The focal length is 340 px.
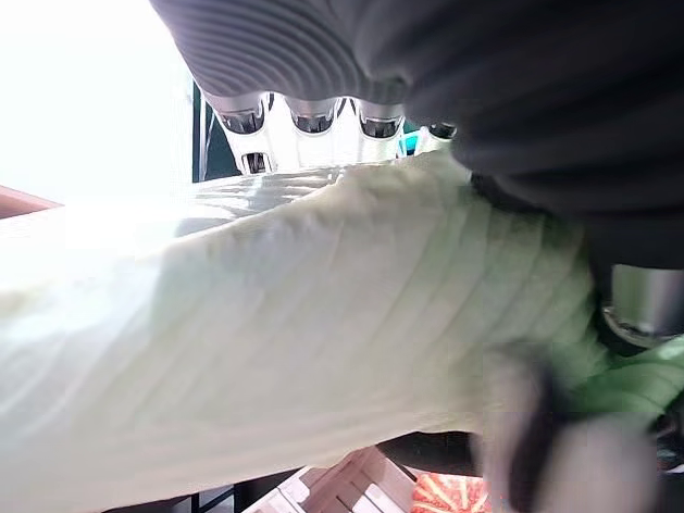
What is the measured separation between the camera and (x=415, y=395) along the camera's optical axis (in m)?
0.09

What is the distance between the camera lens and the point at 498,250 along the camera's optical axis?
8.9 cm

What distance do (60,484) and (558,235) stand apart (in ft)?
0.46

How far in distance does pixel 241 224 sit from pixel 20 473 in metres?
0.07

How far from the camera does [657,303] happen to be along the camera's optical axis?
7.9cm

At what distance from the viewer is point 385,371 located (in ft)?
0.28

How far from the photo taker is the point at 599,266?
87mm

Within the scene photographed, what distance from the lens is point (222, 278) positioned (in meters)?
0.08

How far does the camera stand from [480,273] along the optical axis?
8.8cm

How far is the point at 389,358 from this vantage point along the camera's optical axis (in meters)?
0.09

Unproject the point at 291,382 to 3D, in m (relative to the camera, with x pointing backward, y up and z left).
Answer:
(-0.083, -0.031, 0.012)

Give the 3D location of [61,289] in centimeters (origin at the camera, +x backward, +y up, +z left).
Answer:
(-8.0, -0.8, 6.4)

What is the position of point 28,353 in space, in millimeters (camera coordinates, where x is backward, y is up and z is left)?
(-78, -22, 71)

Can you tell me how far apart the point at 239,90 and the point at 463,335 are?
0.09 metres

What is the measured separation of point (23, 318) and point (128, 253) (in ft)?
0.09

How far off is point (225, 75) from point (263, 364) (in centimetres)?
7.2

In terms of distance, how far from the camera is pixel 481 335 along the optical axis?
88mm

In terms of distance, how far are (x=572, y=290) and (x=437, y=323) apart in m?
0.04
